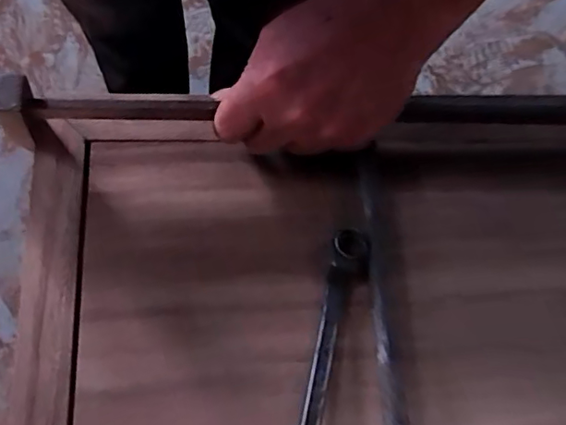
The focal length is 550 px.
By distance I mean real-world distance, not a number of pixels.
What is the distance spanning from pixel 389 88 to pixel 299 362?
171mm

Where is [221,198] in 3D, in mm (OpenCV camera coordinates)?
(-44, -10, 365)

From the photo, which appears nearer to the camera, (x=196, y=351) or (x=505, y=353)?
(x=196, y=351)

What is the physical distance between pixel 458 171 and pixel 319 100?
0.144 meters

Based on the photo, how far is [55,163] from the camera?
0.347 m

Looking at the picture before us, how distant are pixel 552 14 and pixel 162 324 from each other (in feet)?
4.194

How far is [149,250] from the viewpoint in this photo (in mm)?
351

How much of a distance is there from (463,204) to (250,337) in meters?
0.170

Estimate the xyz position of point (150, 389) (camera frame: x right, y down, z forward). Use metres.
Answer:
(-0.083, 0.106, 0.332)

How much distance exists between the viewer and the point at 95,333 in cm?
33.4

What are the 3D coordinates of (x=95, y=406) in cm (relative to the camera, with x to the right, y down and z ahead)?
(-11.4, 11.7, 32.4)

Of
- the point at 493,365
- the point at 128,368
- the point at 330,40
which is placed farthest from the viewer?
the point at 493,365

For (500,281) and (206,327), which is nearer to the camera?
(206,327)

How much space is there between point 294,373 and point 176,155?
155 mm

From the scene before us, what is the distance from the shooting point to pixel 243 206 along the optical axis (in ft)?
1.204

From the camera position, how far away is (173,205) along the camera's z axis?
1.177 ft

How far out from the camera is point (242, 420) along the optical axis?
33.7 centimetres

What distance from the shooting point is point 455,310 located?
382mm

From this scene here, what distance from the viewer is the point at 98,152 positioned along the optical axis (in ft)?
1.168

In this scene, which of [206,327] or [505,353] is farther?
[505,353]

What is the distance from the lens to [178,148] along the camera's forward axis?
363 millimetres

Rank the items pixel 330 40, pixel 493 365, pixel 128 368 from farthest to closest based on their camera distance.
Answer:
1. pixel 493 365
2. pixel 128 368
3. pixel 330 40

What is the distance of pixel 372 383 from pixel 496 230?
13.4 centimetres
